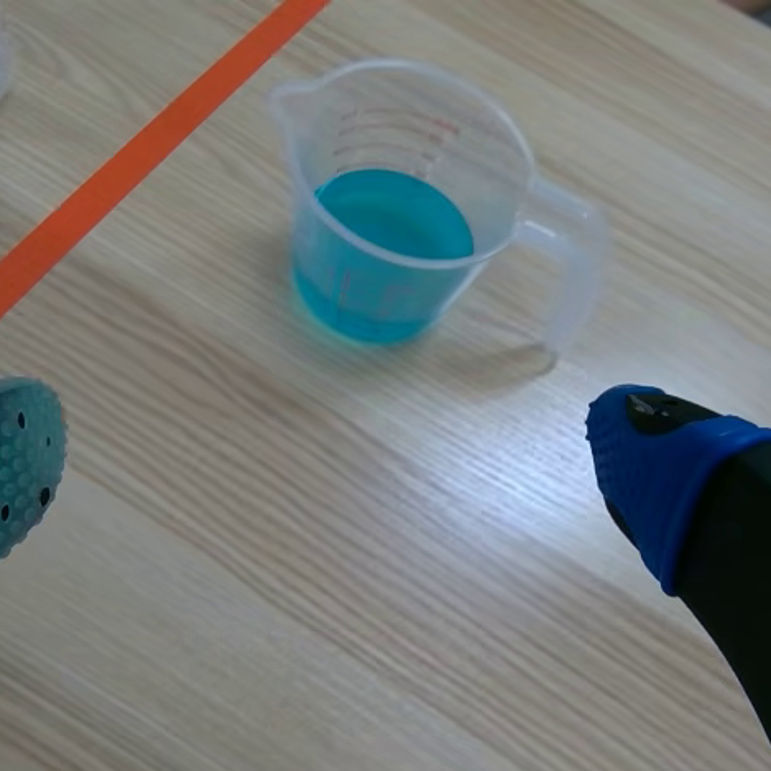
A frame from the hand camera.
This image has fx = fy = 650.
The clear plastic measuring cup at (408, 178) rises 0.09 m from the table.
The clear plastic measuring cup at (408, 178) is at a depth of 0.29 m.
